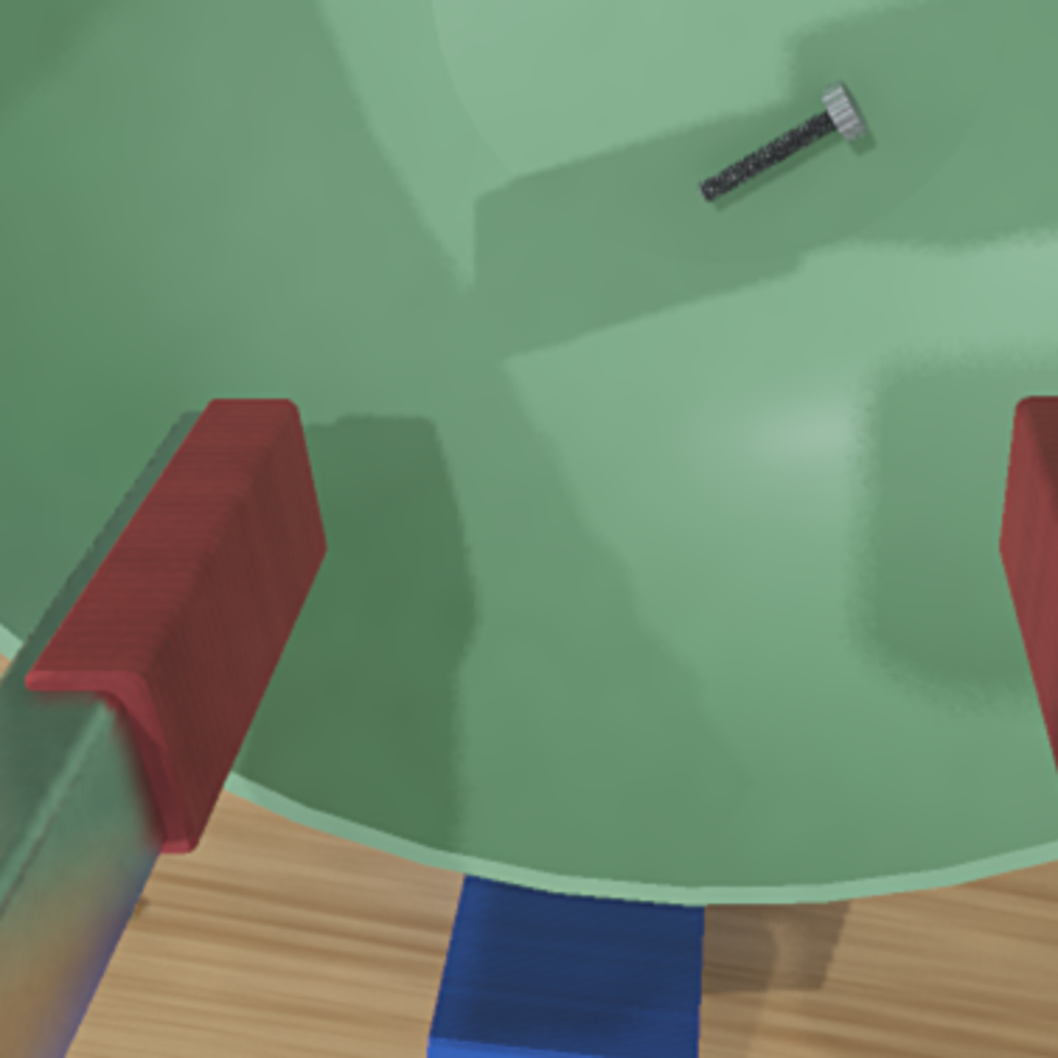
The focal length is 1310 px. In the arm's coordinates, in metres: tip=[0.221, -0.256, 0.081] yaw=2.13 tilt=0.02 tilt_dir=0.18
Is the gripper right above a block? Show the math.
Block: at (565, 997)
Where the gripper would land: (677, 305)
Gap right in the image ~ -0.019 m
Gap up in the image ~ -0.102 m
Image right, in the arm's axes = (cos(yaw), sin(yaw)) = (cos(2.13), sin(2.13)) = (-0.531, 0.848)
Image up, in the arm's axes = (-sin(yaw), cos(yaw)) = (-0.848, -0.531)
Move = gap right * image right + gap up * image up = -0.019 * (-0.531, 0.848) + (-0.102) * (-0.848, -0.531) = (0.097, 0.038) m
Goal = tip + move = (0.221, -0.256) + (0.097, 0.038) = (0.318, -0.218) m
Distance to move = sqrt(0.097**2 + 0.038**2) = 0.104 m
Lined up (within 0.02 m)? 0.104 >= 0.02, so no
